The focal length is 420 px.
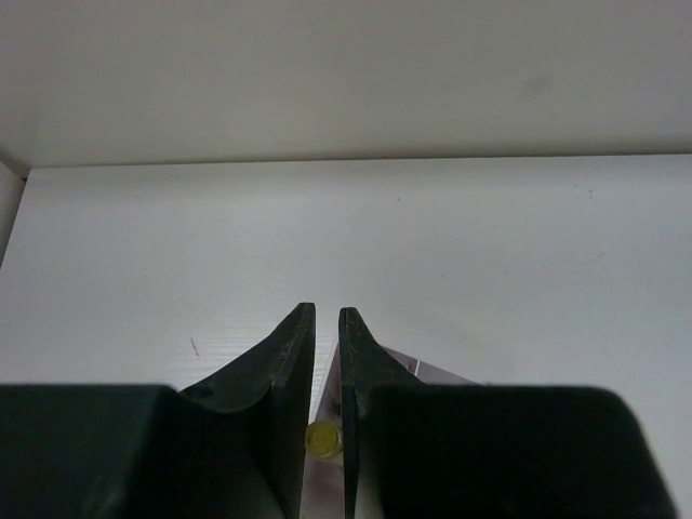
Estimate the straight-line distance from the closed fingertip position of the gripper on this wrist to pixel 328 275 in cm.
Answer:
23.3

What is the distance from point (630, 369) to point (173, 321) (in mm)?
390

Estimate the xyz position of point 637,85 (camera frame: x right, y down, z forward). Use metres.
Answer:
(0.246, -0.150, 0.347)

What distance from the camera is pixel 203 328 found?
1.203ft

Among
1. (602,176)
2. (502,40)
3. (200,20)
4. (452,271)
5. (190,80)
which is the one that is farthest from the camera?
(602,176)

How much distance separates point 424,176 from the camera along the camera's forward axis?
418 mm

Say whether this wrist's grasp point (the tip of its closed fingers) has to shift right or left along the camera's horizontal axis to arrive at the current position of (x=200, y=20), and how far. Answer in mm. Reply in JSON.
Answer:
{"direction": "left", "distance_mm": 90}

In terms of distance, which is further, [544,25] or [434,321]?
[434,321]

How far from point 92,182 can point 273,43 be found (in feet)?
0.812

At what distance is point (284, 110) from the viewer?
36.5 cm

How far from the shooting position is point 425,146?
1.360ft

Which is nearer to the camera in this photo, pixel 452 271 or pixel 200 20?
pixel 200 20

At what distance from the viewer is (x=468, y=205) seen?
405 millimetres

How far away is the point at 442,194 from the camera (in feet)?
1.346

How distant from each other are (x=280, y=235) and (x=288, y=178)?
0.061m

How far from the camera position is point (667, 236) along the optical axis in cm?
39.0

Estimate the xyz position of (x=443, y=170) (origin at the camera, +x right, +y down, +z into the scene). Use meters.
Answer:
(0.102, -0.095, 0.420)

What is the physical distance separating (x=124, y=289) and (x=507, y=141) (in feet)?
1.269

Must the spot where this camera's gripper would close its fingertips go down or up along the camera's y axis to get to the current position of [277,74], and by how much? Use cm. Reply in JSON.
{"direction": "up", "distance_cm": 16.6}

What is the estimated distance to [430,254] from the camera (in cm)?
38.8

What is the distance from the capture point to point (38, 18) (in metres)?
0.280

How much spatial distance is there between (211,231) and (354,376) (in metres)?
0.345

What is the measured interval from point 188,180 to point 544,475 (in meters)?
0.439

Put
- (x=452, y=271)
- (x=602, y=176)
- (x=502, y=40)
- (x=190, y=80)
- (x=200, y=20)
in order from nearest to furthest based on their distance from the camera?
1. (x=200, y=20)
2. (x=502, y=40)
3. (x=190, y=80)
4. (x=452, y=271)
5. (x=602, y=176)

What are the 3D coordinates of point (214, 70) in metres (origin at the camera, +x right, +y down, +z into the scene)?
(-0.098, -0.150, 0.323)

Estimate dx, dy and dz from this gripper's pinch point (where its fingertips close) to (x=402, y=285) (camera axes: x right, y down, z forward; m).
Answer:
(0.060, 0.001, 0.228)

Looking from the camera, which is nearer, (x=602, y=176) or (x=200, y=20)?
(x=200, y=20)
